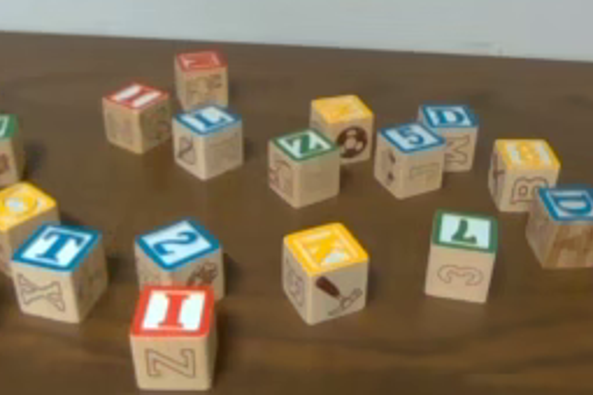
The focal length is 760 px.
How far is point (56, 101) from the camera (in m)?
0.510
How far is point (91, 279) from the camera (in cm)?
33.5
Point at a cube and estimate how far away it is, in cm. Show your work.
Pixel: (326, 263)
Endpoints: (313, 228), (338, 315)
Size in pixels = sqrt((338 - 313)**2 + (315 - 228)**2) = 91 px
Real size ~ 4.1 cm
Depth = focal length * real size / size in pixels = 760 * 4.1 / 91 = 34.2 cm
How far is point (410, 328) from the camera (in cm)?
34.0
